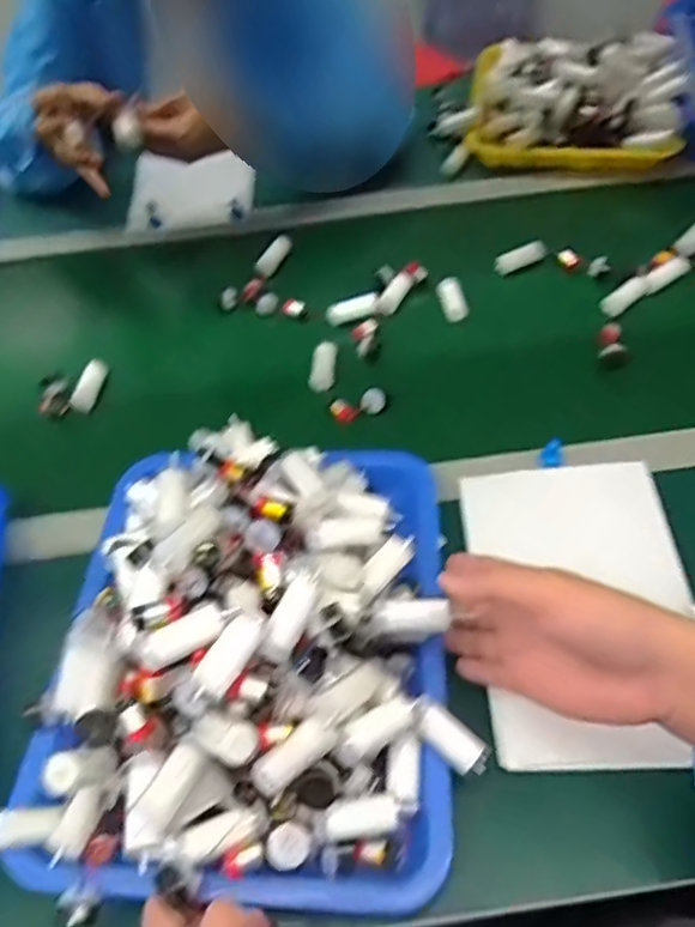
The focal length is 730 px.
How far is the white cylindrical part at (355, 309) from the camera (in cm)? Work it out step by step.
Endpoints: (325, 317), (377, 300)
Physical size: about 5.7 cm
Size in the image = sqrt((377 - 325)^2 + (317 - 300)^2) = 55 px
Distance from the camera = focal length * physical size / size in the image = 730 * 5.7 / 55 = 75.7 cm
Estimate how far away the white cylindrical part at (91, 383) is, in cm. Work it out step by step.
Endpoints: (101, 360), (77, 413)
Physical size: about 5.7 cm
Size in the image = sqrt((101 - 77)^2 + (413 - 360)^2) = 58 px
Distance from the camera = focal length * physical size / size in the image = 730 * 5.7 / 58 = 71.7 cm
